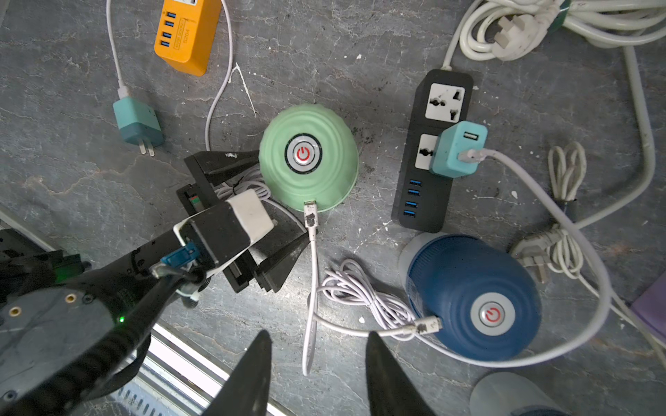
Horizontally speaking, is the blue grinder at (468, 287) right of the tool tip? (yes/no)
yes

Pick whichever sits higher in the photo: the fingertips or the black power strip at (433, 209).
In the photo, the black power strip at (433, 209) appears higher than the fingertips.

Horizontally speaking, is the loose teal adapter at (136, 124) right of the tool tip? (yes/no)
no

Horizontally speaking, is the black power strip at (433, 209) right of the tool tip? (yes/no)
yes

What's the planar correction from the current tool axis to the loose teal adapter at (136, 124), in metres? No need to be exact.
The gripper should go 0.22 m left and 0.05 m up.

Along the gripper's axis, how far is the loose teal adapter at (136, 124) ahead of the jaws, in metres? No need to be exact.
About 0.22 m.

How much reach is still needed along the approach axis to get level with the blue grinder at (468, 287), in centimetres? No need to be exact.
7 cm forward.

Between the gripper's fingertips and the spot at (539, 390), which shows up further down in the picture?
The spot at (539, 390) is further down in the picture.

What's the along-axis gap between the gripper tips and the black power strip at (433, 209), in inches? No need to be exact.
Roughly 6 in ahead of the tips.

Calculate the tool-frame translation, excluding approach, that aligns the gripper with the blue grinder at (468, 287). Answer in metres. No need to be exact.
The in-plane displacement from the gripper axis to the blue grinder at (468, 287) amounts to 0.11 m right and 0.04 m down.

